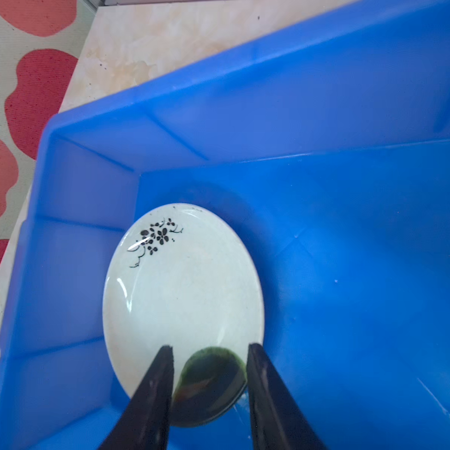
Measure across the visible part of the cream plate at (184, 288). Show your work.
Real span ≈ 11.4 cm
Opposite edges: (144, 215), (196, 350)
Apparent span = √((196 − 144)² + (350 − 215)²) = 145 px
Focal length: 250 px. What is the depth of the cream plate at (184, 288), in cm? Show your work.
Depth = focal length × real span ÷ apparent span = 250 × 11.4 ÷ 145 = 19.7 cm
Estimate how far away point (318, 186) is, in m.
0.175
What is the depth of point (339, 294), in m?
0.157
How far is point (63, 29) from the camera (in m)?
0.425
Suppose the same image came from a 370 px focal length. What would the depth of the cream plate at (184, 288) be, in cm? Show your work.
Depth = focal length × real span ÷ apparent span = 370 × 11.4 ÷ 145 = 29.1 cm
